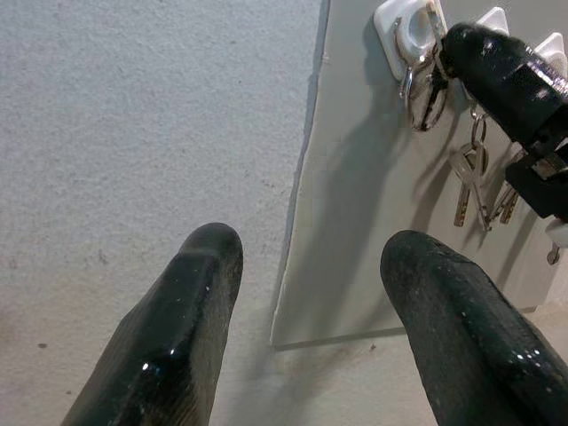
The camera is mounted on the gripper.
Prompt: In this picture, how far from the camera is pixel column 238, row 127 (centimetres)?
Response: roughly 17.5 cm

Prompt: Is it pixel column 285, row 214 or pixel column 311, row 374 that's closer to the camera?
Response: pixel column 285, row 214

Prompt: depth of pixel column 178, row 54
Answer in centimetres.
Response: roughly 15.4 cm

